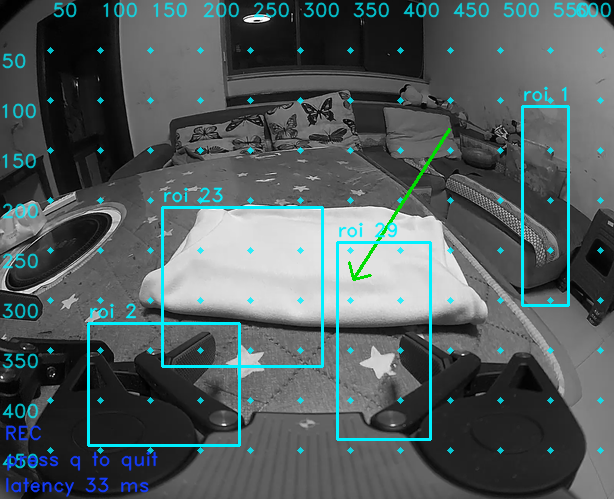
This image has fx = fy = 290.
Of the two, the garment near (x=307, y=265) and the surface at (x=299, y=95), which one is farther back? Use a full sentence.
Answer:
Of the two, the garment near (x=307, y=265) and the surface at (x=299, y=95), the farther is the surface at (x=299, y=95).
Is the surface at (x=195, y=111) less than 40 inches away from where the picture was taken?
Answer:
nope
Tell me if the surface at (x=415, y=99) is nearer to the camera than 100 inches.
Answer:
yep
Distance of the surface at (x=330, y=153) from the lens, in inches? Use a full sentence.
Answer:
The z-distance from the camera to the surface at (x=330, y=153) is 24.3 inches.
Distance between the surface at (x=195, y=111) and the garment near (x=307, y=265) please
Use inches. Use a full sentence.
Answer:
A straight line from the surface at (x=195, y=111) to the garment near (x=307, y=265) would be 80.0 inches long.
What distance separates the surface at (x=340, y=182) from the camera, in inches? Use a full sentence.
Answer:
From where the picture was taken, the surface at (x=340, y=182) is about 17.6 inches away.
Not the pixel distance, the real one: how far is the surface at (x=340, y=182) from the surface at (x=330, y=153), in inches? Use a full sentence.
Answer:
The distance from the surface at (x=340, y=182) to the surface at (x=330, y=153) is 8.3 inches.
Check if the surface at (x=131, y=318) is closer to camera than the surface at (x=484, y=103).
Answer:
yep
